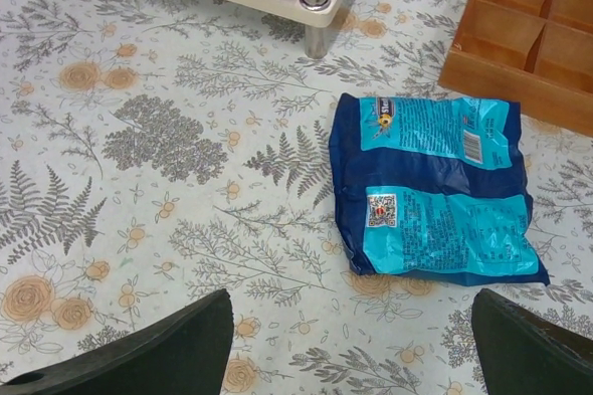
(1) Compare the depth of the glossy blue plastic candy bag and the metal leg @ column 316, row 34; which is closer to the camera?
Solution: glossy blue plastic candy bag
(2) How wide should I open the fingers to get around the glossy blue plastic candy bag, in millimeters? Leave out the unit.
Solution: 172
